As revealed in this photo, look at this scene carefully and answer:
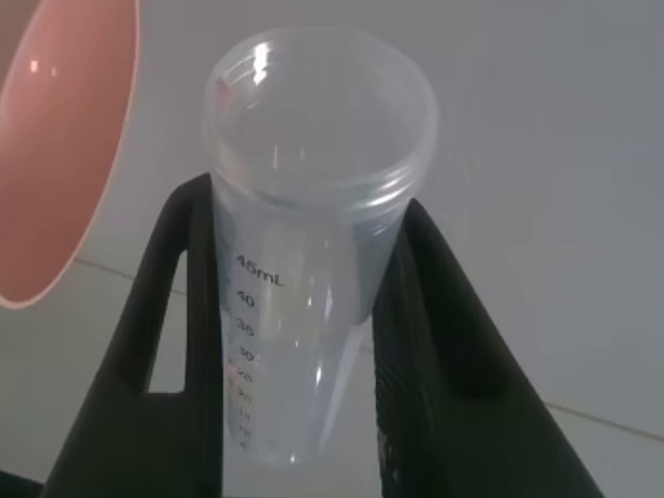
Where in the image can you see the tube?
(300, 277)

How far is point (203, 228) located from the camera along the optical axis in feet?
0.361

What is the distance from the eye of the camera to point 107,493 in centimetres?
6.7

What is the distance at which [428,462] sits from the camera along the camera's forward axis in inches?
3.06

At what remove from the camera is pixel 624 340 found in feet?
1.465

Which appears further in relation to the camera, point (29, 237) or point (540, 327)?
point (540, 327)

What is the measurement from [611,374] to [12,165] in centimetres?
41.5

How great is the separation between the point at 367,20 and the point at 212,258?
0.785 feet

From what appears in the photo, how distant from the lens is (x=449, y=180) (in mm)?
372

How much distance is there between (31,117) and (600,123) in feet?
0.940

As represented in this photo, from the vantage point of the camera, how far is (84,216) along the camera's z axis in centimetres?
28.8

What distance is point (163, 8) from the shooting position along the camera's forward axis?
311 millimetres

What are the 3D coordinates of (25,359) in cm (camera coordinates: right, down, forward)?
(-27.5, 10.0, 52.6)

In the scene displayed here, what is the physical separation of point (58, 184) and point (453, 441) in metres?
0.260

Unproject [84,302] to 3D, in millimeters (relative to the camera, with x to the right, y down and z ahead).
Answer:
(-195, 42, 469)

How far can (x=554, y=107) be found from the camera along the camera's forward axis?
33.9 cm

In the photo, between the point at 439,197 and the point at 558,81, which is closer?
the point at 558,81
